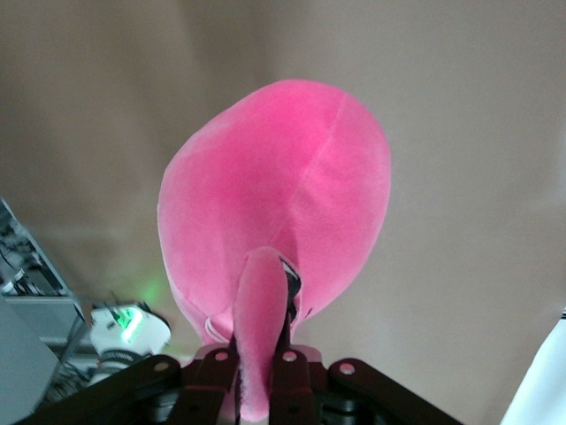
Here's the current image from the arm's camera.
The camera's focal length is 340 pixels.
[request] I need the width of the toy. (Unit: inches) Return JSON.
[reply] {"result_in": 5.1}
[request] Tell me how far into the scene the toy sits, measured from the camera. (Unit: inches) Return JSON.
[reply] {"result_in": 6.6}
